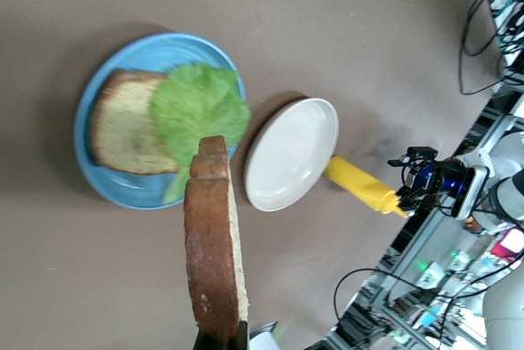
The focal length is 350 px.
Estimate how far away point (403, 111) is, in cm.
79.8
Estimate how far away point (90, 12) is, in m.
0.295
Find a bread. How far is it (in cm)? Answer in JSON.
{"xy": [126, 146], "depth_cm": 36.7}
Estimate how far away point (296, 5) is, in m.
0.434
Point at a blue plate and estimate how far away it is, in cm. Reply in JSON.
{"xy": [158, 52], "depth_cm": 34.2}
